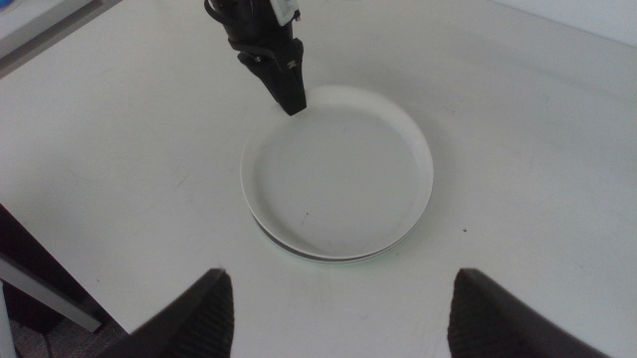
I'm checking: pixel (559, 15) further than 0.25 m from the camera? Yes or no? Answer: Yes.
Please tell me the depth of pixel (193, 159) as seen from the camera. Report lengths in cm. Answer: Pixel (193, 159) sits about 50.4 cm away.
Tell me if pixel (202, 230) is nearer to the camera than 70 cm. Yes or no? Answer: Yes.
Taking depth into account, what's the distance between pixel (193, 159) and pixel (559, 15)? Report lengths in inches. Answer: The distance is about 19.1 in.
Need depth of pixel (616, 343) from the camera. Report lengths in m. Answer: Maybe 0.342 m.
